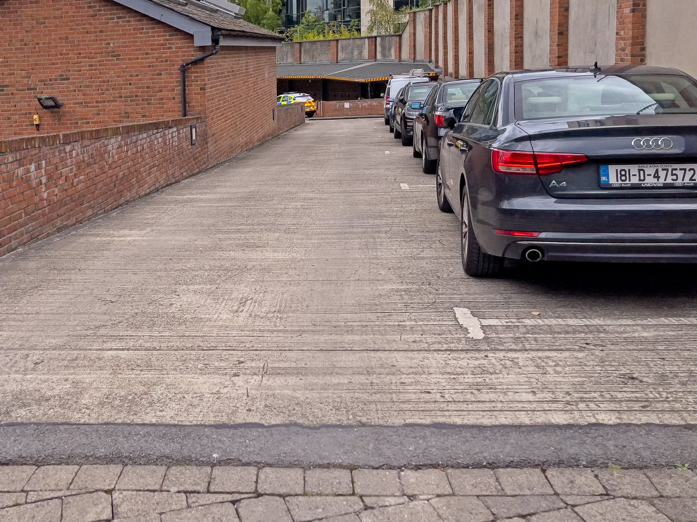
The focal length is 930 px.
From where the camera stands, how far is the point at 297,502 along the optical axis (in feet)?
11.1

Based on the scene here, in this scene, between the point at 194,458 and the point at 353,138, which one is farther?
the point at 353,138

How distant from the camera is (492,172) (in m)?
6.10

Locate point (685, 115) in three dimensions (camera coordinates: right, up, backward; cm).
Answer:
(221, 95, -609)

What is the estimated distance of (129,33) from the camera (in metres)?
18.6

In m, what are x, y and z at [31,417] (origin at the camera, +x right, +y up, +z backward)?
(-1.45, -0.71, -4.22)

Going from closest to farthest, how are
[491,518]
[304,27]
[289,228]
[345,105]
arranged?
[491,518] → [289,228] → [345,105] → [304,27]

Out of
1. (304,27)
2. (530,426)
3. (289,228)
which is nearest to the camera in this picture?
(530,426)

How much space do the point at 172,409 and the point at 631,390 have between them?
85.6 inches

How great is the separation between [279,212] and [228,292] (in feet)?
14.5

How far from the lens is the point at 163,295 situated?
6.53 meters

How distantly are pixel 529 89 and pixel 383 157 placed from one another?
1314 cm

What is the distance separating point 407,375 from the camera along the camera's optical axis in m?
4.71

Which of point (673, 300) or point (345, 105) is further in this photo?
point (345, 105)

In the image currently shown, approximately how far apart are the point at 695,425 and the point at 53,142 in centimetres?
769

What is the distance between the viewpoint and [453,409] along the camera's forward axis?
4.25 metres

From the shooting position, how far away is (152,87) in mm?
18762

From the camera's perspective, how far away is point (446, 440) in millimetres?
3916

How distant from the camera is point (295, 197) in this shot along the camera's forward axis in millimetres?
12521

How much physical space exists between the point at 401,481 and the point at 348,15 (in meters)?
75.4

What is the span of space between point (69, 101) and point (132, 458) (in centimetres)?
1680

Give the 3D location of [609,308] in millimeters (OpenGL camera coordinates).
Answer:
(1679, -305, -5985)

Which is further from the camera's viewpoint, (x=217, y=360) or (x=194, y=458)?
(x=217, y=360)
